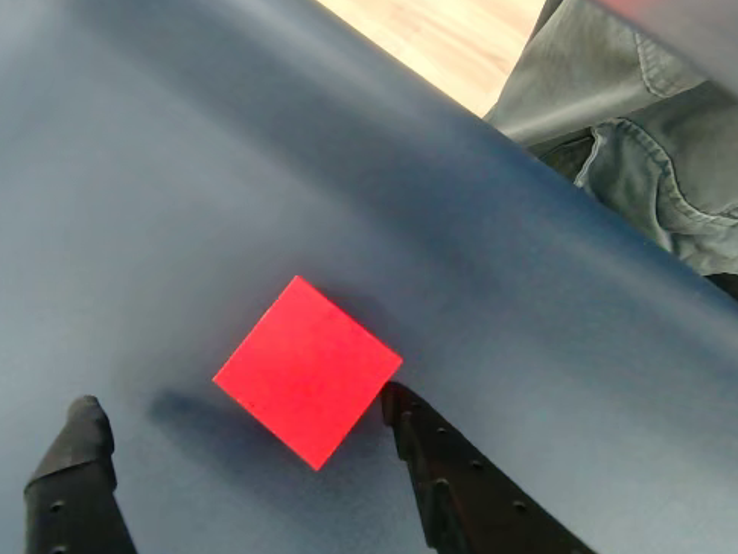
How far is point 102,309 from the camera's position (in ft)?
0.418

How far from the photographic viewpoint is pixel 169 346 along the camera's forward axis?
12.9cm

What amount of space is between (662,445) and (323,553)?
122mm

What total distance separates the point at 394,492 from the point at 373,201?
0.103 m

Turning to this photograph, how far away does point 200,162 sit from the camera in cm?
13.6

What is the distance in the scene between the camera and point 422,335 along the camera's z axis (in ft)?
0.454

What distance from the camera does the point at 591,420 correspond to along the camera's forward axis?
14.1cm

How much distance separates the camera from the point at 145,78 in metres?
0.137

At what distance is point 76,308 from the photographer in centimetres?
12.7

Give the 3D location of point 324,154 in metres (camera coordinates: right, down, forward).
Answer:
(-0.017, -0.047, 0.141)

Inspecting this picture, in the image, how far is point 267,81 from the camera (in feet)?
0.465

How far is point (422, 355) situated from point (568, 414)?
0.053m

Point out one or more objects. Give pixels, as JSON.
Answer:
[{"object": "red cube", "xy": [308, 370]}]

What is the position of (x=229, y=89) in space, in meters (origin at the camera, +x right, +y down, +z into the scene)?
(-0.055, -0.074, 0.140)

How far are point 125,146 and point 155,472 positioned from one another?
122 millimetres
